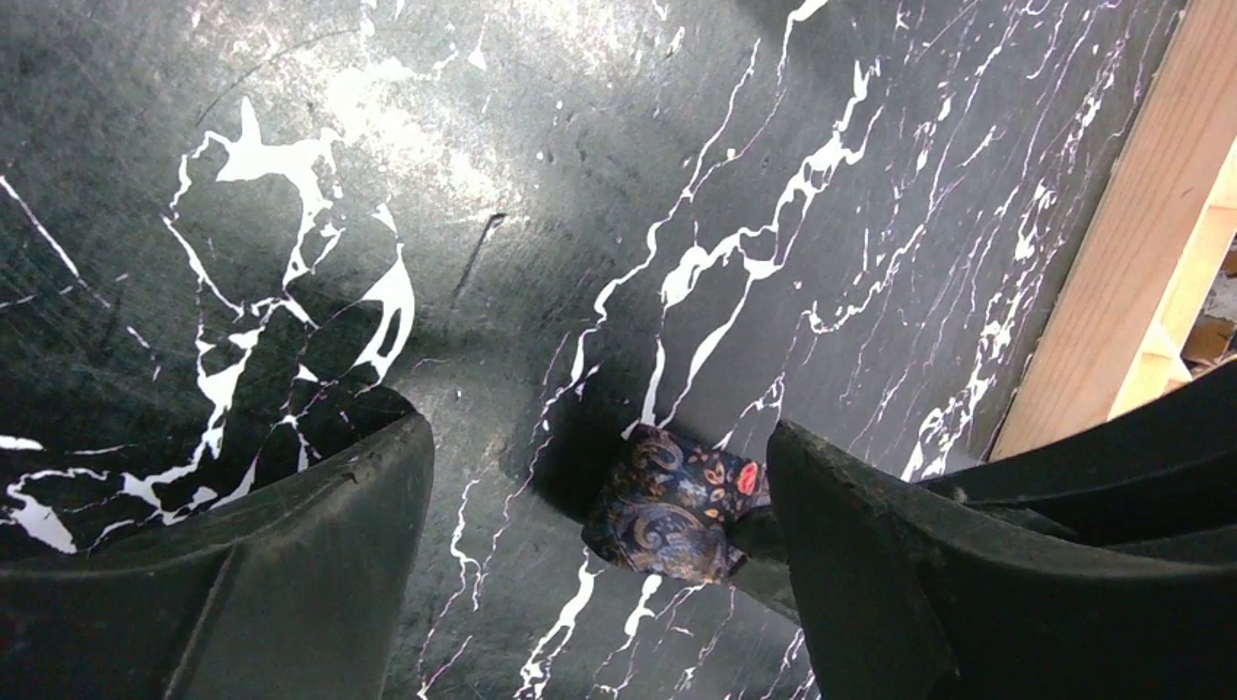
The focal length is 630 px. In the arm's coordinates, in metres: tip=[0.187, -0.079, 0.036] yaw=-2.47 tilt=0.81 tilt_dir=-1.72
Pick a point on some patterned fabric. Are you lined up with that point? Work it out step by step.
Patterned fabric: at (680, 489)
Spot straight below the gripper: (538, 394)
Error right in the picture ≈ 0.024 m
Error up in the picture ≈ -0.023 m
Picture right, in the arm's axes = (cos(yaw), sin(yaw)) = (cos(-2.47), sin(-2.47)) = (-0.783, -0.622)
Picture up, in the arm's axes = (-sin(yaw), cos(yaw)) = (0.622, -0.783)
Move = error right × picture right + error up × picture up = 0.024 × (-0.783, -0.622) + (-0.023) × (0.622, -0.783) = (-0.033, 0.003) m
New position = tip + move = (0.187, -0.079) + (-0.033, 0.003) = (0.154, -0.076) m
Distance to move = √((-0.033)² + 0.003²) = 0.033 m
Lined up (within 0.02 m)? 0.033 ≥ 0.02, so no
